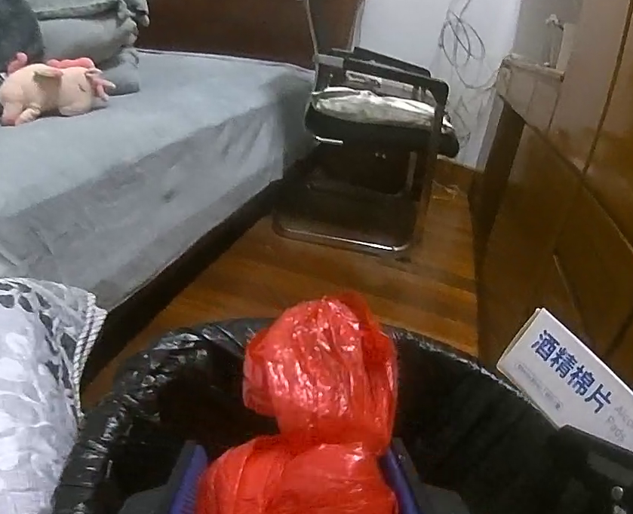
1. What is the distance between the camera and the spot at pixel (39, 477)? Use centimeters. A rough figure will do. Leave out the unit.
20
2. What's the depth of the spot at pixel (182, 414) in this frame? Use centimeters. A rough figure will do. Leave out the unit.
25
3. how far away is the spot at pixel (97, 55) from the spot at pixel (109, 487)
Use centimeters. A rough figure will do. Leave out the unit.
134
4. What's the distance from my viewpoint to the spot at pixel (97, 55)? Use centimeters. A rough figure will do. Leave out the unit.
117
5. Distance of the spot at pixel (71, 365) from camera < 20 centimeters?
no
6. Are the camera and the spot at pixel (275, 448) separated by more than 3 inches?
yes
